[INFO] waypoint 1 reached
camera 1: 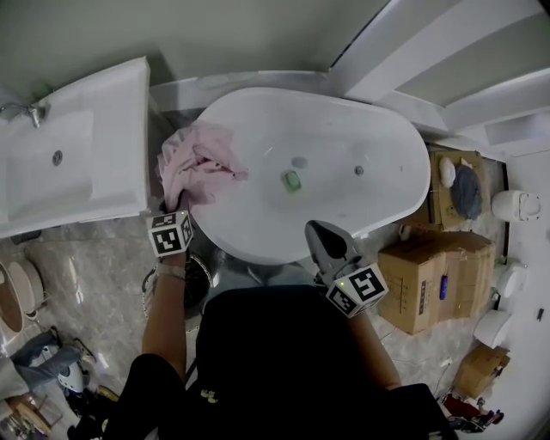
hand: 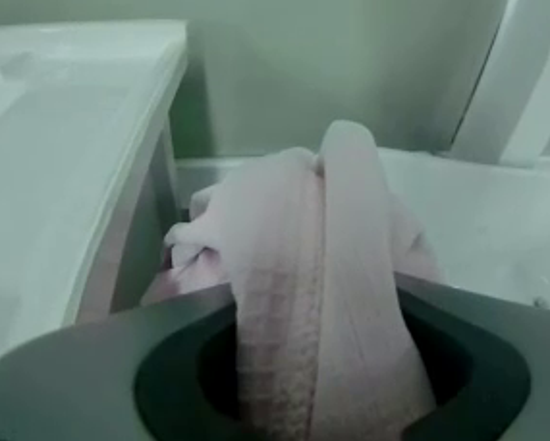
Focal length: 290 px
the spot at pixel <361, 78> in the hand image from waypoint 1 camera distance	644 mm
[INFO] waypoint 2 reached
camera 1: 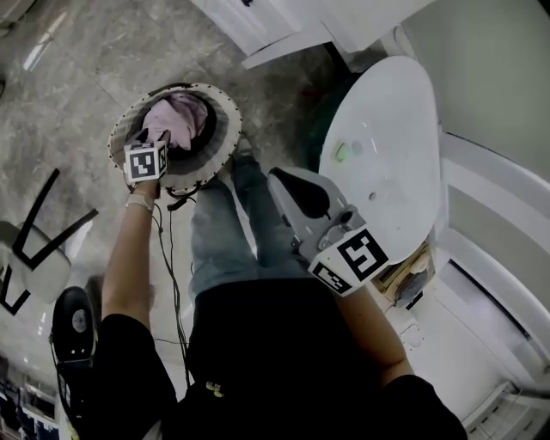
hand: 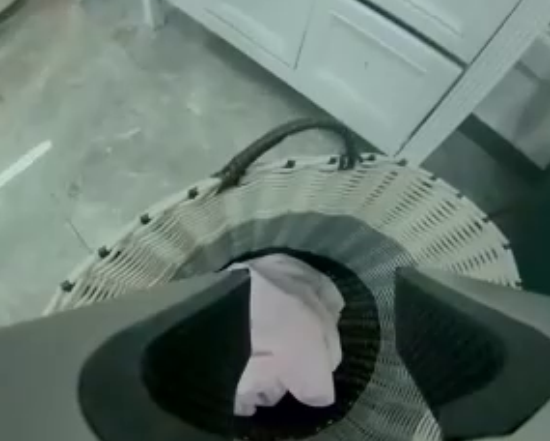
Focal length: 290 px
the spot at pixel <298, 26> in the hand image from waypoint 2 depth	477 mm
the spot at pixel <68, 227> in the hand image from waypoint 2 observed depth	609 mm
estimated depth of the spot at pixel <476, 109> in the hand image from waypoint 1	710 mm
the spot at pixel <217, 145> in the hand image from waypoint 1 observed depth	759 mm
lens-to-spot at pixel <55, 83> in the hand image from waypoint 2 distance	705 mm
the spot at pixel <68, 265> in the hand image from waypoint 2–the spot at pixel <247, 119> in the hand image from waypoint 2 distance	548 mm
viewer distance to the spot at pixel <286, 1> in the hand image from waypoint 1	497 mm
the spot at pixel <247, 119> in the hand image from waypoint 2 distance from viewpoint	749 mm
